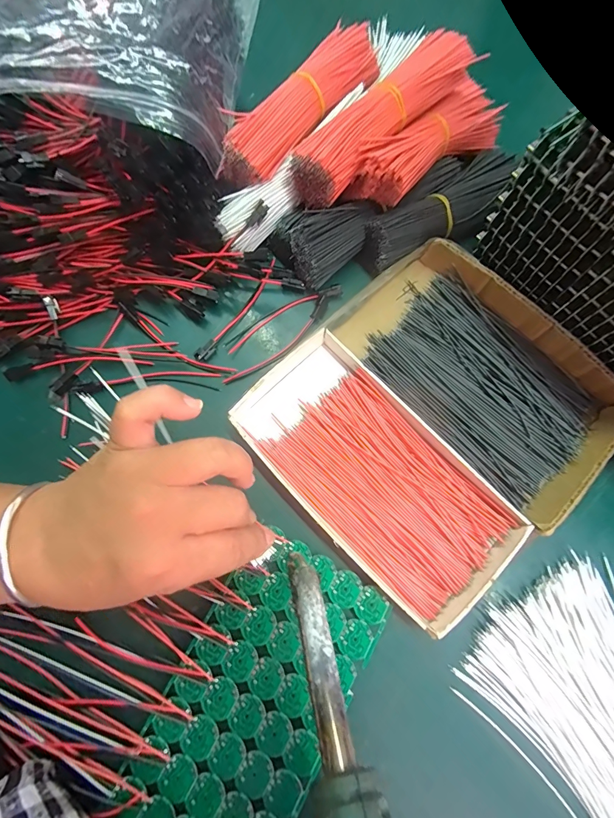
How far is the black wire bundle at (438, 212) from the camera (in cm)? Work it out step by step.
Endpoints: (359, 261), (516, 164)
Physical span ≈ 14.1 cm
Span in pixels = √((516 - 359)² + (261 - 164)²) = 185 px
Focal length ≈ 380 px
Depth = focal length × physical span / span in pixels = 380 × 14.1 / 185 = 29.0 cm
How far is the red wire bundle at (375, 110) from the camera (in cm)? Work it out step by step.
Endpoints: (296, 195), (464, 36)
Physical span ≈ 16.0 cm
Span in pixels = √((464 - 296)² + (195 - 36)²) = 231 px
Depth = focal length × physical span / span in pixels = 380 × 16.0 / 231 = 26.3 cm
